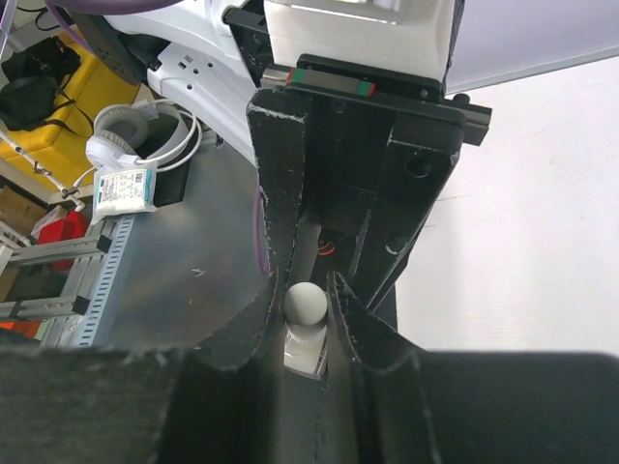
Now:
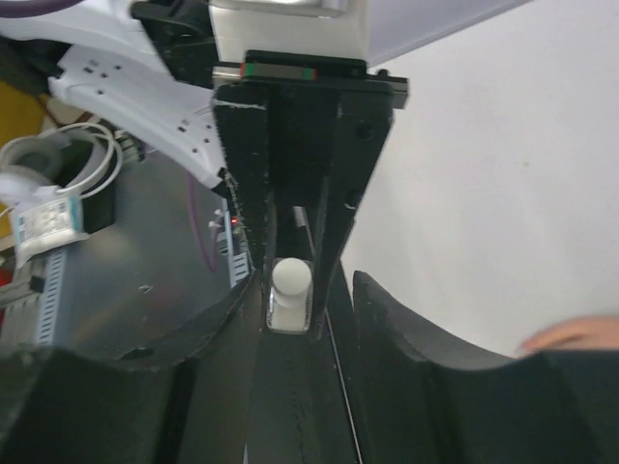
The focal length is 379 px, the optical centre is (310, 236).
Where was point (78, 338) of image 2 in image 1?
[129, 304]
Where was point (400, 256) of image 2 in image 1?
[460, 302]
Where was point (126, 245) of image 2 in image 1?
[188, 224]
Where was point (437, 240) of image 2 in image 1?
[506, 294]
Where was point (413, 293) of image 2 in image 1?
[466, 345]
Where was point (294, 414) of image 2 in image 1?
[314, 438]
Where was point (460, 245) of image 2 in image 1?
[531, 305]
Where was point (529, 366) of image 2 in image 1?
on the gripper
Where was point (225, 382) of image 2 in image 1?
on the gripper
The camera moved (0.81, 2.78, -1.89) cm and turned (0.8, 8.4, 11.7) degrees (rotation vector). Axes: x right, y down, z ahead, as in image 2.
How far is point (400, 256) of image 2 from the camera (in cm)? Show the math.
Match in image 1: (460, 302)
Lens distortion: small
With the camera's turn undone = (460, 302) rotated by (-0.8, -8.4, -11.7) degrees = (410, 279)
Disparity in y = 279 - 256 = 23 px
Pixels from centre = 279 - 236 = 43 px
Depth = (focal length * move down - pixels from centre * move ahead) / disparity = (379 * 2.78 - 43 * (-1.89)) / 23 = (1053.62 - (-81.27)) / 23 = 1134.89 / 23 = 49.3 cm
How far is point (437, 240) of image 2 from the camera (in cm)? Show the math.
Match in image 1: (506, 294)
Lens distortion: small
With the camera's turn undone = (506, 294) rotated by (-0.8, -8.4, -11.7) degrees = (448, 263)
Disparity in y = 263 - 240 = 23 px
Pixels from centre = 263 - 236 = 27 px
Depth = (focal length * move down - pixels from centre * move ahead) / disparity = (379 * 2.78 - 27 * (-1.89)) / 23 = (1053.62 - (-51.03)) / 23 = 1104.65 / 23 = 48.0 cm
